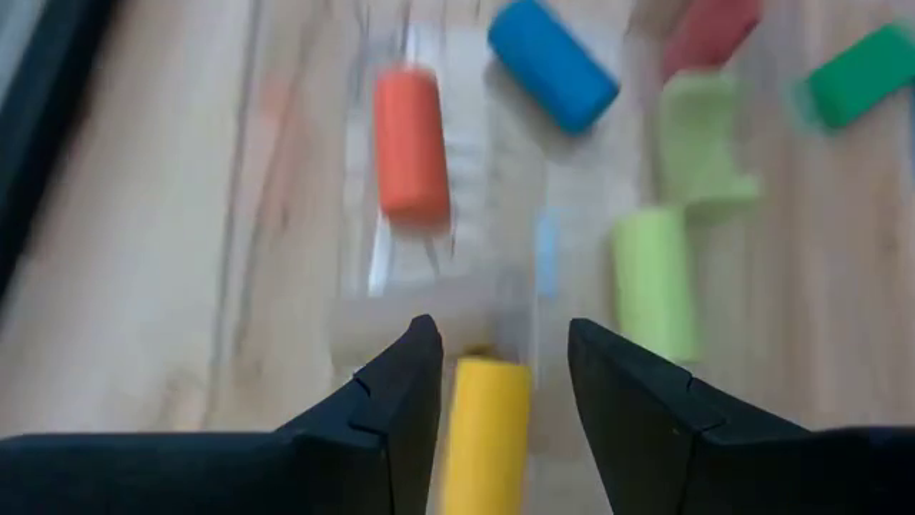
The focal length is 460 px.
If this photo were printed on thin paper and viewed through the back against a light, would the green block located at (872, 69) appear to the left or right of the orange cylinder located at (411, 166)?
left
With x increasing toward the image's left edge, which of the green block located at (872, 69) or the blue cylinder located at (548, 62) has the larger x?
the blue cylinder
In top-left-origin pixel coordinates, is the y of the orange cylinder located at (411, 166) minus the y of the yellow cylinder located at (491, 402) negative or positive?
negative
